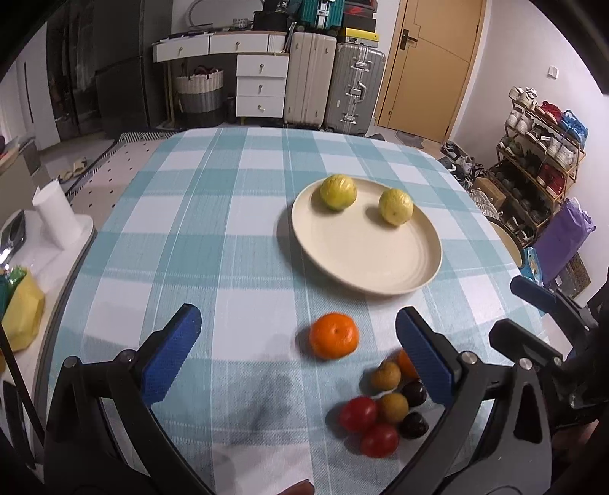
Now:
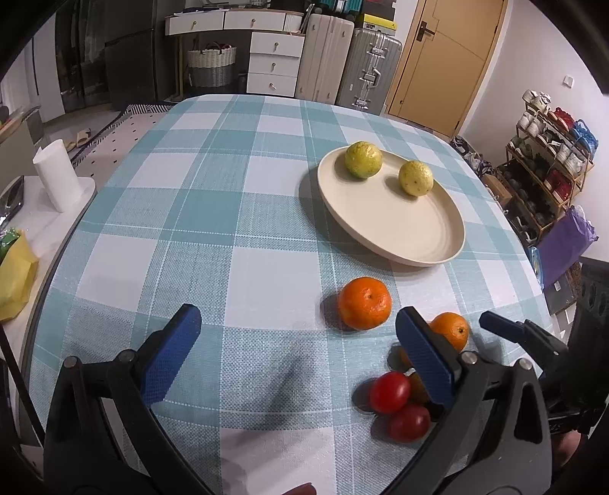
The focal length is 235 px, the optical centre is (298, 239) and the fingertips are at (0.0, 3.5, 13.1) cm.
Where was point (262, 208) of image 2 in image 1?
[243, 249]
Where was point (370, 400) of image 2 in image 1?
[341, 421]
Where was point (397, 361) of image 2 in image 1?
[368, 386]
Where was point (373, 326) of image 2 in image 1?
[342, 356]
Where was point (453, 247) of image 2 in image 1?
[430, 272]
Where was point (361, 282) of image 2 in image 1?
[329, 319]
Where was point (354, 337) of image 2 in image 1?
[327, 365]
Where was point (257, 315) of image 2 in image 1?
[239, 349]
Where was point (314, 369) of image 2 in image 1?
[290, 394]
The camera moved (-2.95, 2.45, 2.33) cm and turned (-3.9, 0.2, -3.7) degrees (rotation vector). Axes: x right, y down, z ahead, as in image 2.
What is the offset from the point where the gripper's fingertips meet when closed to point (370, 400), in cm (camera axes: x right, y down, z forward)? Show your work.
Same point in image 1: (341, 421)
Lens distortion: too large to triangulate
Estimated depth ≈ 14.6 cm
Right of the camera ≈ 5.6 cm
Down from the camera ≈ 12.7 cm
From the fingertips = (right, down, depth) - fingertips = (5.6, 12.7, 14.6) - (0.0, 3.5, 13.1) = (5.6, 9.2, 1.5) cm
Between the fingers? no
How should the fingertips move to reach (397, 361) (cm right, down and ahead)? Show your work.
Same point in image 1: (368, 386)
Lens distortion: too large to triangulate
Estimated depth ≈ 17.9 cm
Right of the camera ≈ 9.0 cm
Down from the camera ≈ 11.2 cm
From the fingertips = (right, down, depth) - fingertips = (9.0, 11.2, 17.9) - (0.0, 3.5, 13.1) = (9.0, 7.7, 4.8) cm
Between the fingers? no
